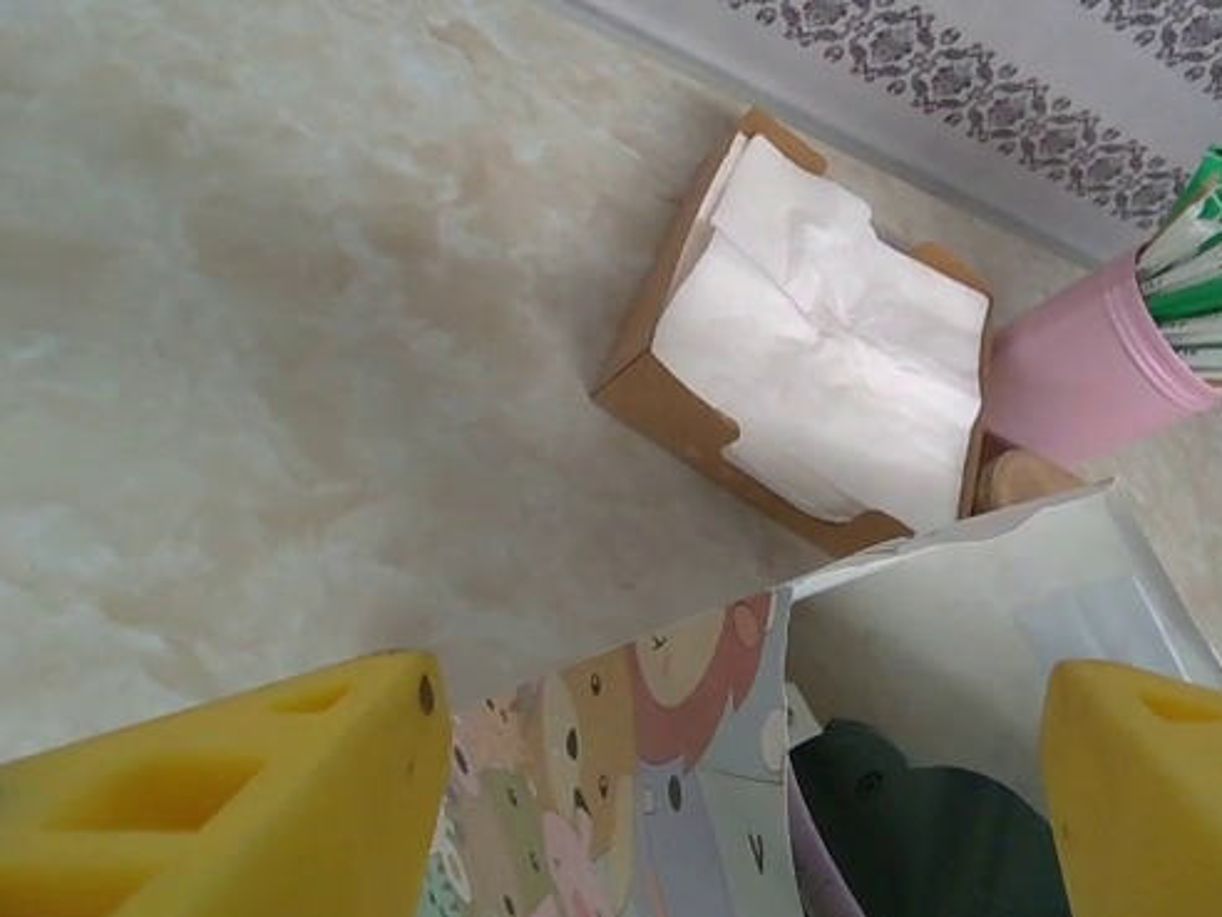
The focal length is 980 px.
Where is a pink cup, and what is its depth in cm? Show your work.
Position in the image: (1084, 381)
Edges: (1041, 304), (1125, 444)
Span in pixels = sqrt((1125 - 1041)^2 + (444 - 304)^2) = 163 px
Real span ≈ 10.0 cm
Distance = focal length * real span / span in pixels = 980 * 10.0 / 163 = 60.1 cm
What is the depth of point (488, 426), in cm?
45.4
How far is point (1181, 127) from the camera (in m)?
0.771
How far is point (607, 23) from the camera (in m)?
0.653
